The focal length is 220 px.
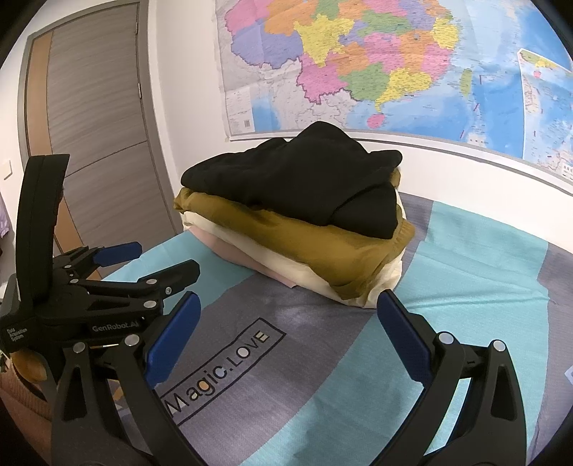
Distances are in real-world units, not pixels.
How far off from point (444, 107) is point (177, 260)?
52.2 centimetres

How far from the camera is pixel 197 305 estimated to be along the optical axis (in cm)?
10.1

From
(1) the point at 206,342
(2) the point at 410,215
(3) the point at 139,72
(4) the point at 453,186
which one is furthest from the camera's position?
(3) the point at 139,72

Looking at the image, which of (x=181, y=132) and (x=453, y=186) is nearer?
(x=453, y=186)

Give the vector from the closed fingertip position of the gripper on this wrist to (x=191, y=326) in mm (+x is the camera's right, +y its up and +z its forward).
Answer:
(-47, -9, -38)

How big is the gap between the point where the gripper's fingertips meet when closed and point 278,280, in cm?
14.6

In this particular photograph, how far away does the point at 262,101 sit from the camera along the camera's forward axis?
0.52m

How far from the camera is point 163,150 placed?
1175 millimetres

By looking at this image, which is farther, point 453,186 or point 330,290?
point 453,186

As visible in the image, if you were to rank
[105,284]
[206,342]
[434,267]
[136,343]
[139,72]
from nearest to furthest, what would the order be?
1. [136,343]
2. [105,284]
3. [206,342]
4. [434,267]
5. [139,72]

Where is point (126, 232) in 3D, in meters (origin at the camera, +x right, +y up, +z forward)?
(-1.036, -0.001, 1.151)

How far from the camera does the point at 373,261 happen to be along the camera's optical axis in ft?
0.63

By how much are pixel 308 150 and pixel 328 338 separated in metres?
0.21

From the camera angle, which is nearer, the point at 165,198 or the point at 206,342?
the point at 206,342

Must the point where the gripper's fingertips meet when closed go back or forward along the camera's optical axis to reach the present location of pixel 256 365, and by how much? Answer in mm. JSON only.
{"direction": "forward", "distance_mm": 48}

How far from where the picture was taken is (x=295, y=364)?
17.4cm

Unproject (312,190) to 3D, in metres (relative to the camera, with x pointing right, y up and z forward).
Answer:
(0.026, 0.043, 0.222)

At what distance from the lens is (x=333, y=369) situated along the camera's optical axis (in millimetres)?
164

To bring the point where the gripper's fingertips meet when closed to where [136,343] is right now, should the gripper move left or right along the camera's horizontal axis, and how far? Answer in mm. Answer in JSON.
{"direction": "left", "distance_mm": 56}

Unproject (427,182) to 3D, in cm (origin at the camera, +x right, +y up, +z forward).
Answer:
(24.9, 8.8, 32.6)

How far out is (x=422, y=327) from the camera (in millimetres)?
71

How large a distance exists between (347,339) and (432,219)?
269mm

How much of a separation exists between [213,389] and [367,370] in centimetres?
13.9

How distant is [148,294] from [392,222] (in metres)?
0.21

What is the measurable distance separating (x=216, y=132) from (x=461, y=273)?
32.61 inches

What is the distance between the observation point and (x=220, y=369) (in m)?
0.17

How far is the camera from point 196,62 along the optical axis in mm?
632
